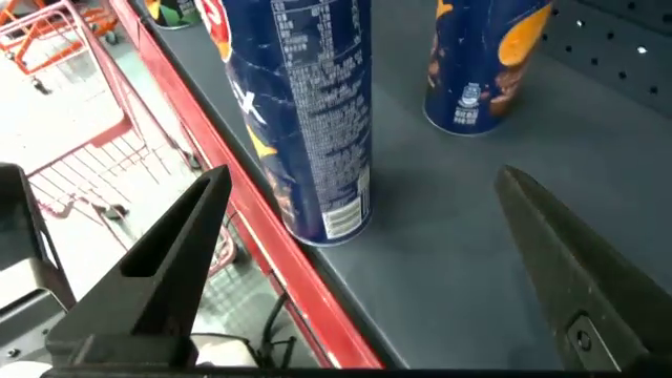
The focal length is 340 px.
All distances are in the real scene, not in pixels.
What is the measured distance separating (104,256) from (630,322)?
152.3cm

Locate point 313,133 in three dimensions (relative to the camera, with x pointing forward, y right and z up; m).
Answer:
(0.146, -0.008, 0.023)

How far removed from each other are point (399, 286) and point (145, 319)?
17.2 centimetres

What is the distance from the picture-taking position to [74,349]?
0.062 metres

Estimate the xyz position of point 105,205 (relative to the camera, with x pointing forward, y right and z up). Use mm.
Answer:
(1304, -853, -60)

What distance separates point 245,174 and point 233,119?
0.064 metres

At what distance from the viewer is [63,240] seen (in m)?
1.339

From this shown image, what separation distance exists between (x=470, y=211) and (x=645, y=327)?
184 millimetres

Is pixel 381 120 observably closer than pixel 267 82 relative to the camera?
No

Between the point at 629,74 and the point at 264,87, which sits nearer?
the point at 264,87

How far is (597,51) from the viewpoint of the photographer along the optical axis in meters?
0.292

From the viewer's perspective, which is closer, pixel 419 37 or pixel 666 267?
pixel 666 267

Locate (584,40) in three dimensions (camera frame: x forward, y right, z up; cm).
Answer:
(29.6, 22.0, 13.0)

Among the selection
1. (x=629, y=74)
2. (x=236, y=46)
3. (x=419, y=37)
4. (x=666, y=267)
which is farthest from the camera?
(x=419, y=37)

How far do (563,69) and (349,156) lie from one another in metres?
0.272

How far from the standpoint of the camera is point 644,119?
27.8 centimetres

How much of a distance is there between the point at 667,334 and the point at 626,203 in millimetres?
231

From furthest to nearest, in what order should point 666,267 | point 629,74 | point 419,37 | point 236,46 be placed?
point 419,37
point 629,74
point 666,267
point 236,46

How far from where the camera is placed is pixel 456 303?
8.25 inches

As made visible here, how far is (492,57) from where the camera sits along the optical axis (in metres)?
0.215

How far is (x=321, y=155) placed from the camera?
15.8 cm

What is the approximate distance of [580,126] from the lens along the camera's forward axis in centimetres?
27.8

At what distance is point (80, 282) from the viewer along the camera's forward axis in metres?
1.241
